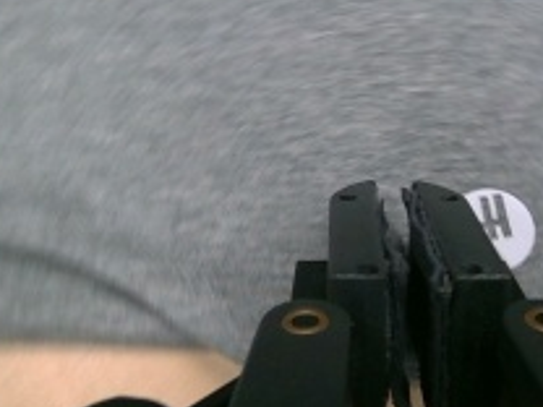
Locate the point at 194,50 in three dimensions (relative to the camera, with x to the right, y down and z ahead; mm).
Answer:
(-16, -33, 125)

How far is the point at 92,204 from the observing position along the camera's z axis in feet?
0.357

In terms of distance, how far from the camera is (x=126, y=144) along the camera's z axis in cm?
11.5

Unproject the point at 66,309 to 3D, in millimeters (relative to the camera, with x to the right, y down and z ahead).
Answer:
(-33, 17, 100)

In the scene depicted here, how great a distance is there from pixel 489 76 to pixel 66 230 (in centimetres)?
8.5

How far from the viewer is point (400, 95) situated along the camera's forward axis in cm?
10.9

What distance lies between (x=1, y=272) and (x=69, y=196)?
1.7cm

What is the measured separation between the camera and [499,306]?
0.070 m

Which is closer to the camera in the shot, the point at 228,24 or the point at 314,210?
the point at 314,210

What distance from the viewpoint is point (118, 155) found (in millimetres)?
114

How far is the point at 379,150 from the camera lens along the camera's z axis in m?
0.104

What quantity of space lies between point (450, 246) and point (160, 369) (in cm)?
5.2

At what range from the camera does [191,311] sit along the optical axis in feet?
0.316

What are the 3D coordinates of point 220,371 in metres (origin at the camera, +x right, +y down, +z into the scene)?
(-0.008, 0.027, 0.094)

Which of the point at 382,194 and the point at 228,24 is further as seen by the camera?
the point at 228,24

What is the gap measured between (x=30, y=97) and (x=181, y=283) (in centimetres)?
5.6

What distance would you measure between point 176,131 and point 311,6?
0.043 m

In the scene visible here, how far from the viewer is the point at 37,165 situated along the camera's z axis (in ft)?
0.377

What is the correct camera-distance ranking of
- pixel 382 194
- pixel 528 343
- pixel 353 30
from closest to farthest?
1. pixel 528 343
2. pixel 382 194
3. pixel 353 30

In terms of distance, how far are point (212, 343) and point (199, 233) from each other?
0.065 feet

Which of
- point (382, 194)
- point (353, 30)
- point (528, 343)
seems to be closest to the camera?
point (528, 343)

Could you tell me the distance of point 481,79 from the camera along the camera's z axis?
0.356ft
